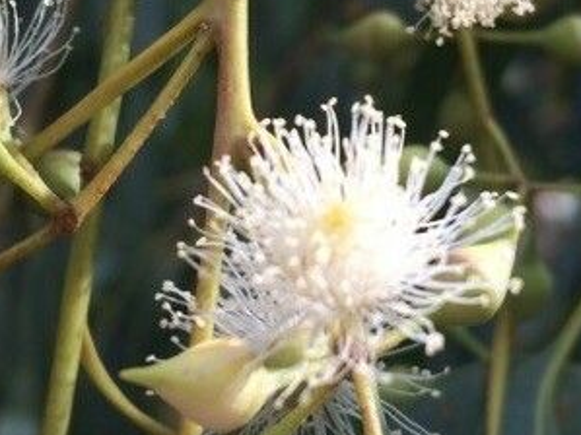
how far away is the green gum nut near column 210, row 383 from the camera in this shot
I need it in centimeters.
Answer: 25.5 cm
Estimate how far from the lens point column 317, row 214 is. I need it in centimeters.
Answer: 26.8 cm
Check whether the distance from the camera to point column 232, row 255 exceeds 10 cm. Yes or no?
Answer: Yes
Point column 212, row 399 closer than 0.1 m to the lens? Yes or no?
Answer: No
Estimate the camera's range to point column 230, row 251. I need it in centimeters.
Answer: 27.5 cm
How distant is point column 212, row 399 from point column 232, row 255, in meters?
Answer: 0.019 m
